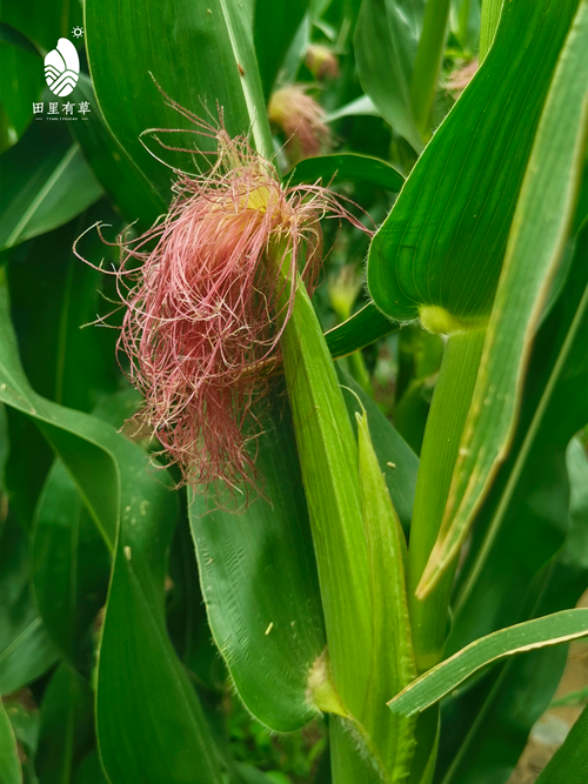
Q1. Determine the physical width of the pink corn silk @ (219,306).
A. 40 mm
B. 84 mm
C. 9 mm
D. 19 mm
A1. B

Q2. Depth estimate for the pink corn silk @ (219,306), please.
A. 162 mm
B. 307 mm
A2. B

